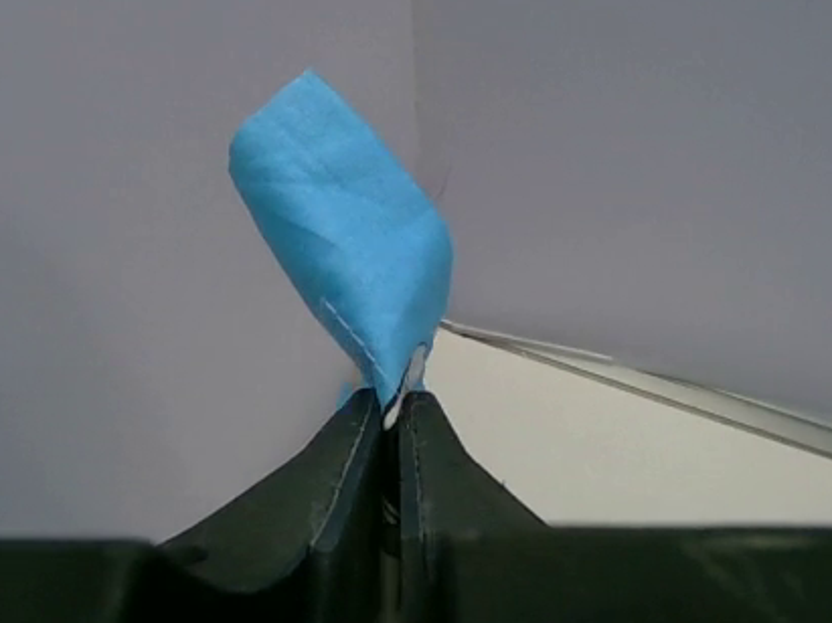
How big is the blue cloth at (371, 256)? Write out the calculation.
Actual size ≈ 5.0 cm
Opposite edges: (261, 110), (433, 337)
Apparent size = √((433 - 261)² + (337 - 110)²) = 285 px
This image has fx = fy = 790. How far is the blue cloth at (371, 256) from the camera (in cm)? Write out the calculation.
Distance = focal length × actual size / apparent size = 790 × 5.0 / 285 = 13.9 cm
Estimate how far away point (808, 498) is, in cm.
66.7
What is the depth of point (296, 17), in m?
0.429
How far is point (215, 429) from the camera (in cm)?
51.8
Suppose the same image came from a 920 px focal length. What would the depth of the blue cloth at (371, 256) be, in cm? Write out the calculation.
Distance = focal length × actual size / apparent size = 920 × 5.0 / 285 = 16.1 cm
